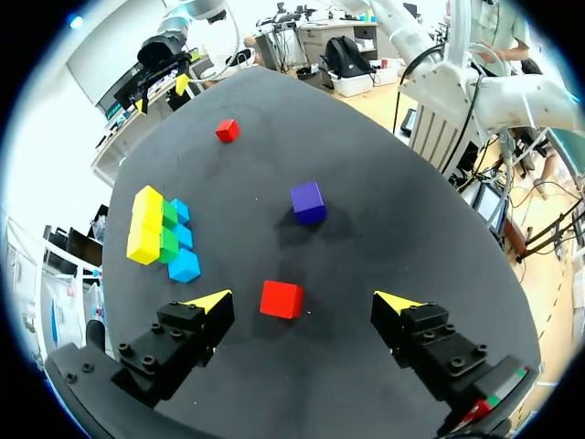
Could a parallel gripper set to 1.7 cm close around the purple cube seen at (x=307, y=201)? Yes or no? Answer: no
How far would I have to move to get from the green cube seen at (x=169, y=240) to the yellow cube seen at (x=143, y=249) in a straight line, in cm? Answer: 4.4
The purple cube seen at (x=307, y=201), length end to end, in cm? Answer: 4.2
